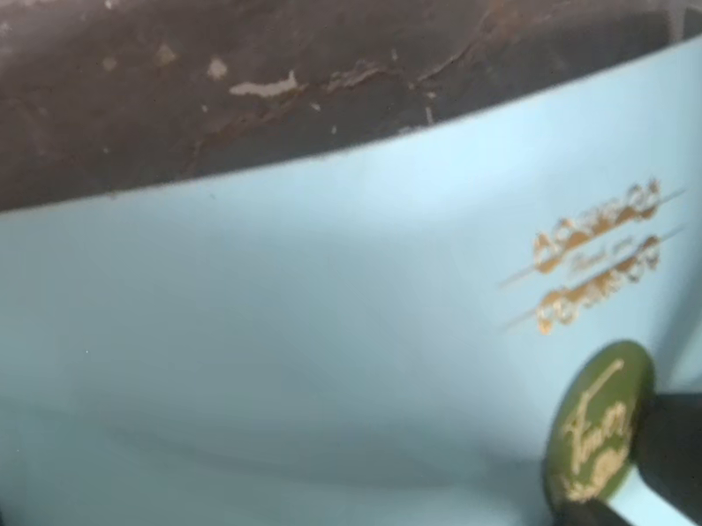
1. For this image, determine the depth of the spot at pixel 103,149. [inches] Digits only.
3.6
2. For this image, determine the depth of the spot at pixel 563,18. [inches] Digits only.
5.7
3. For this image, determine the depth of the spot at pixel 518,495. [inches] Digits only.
4.1
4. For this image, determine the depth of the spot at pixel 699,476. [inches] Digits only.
4.6
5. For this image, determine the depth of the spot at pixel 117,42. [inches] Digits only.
3.5
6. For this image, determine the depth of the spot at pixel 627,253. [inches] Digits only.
4.3
